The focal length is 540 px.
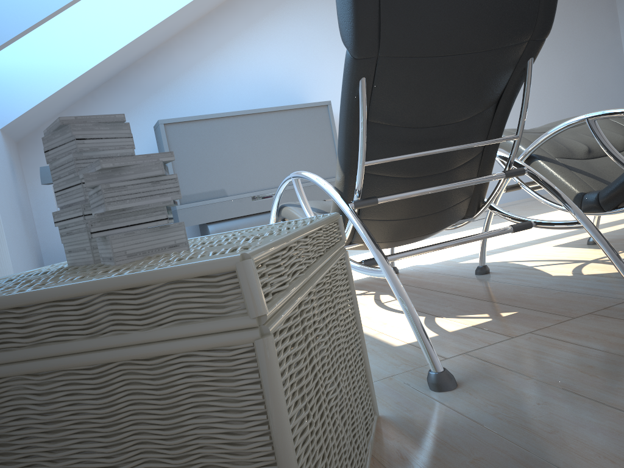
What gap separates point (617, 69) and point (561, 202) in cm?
636

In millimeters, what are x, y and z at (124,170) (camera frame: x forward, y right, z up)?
(907, -315, 106)

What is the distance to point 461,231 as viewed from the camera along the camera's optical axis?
4.83 m

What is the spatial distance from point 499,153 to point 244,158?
10.3 ft

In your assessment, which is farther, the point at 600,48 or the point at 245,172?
the point at 600,48

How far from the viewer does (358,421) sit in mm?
1070

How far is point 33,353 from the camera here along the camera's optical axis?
2.11 ft

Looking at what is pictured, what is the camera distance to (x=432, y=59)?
1.66m

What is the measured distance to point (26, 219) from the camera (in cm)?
447

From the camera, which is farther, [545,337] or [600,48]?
[600,48]

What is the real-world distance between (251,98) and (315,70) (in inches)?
30.4

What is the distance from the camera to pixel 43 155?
4.87 metres

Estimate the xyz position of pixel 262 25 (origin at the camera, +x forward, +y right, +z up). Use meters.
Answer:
(5.52, -0.50, 2.13)

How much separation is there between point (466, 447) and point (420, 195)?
982mm

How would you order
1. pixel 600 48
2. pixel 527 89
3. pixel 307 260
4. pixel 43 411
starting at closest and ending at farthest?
pixel 43 411 < pixel 307 260 < pixel 527 89 < pixel 600 48

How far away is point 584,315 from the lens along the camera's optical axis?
180 centimetres

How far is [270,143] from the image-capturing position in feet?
16.7

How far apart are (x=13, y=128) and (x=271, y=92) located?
2.40 m

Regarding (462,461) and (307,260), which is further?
(462,461)

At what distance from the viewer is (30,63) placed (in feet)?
13.8

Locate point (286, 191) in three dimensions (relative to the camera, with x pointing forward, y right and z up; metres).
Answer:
(5.13, -0.24, 0.41)

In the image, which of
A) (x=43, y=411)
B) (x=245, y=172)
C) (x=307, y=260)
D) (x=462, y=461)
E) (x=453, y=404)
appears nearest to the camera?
(x=43, y=411)

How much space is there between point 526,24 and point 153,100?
4136 millimetres
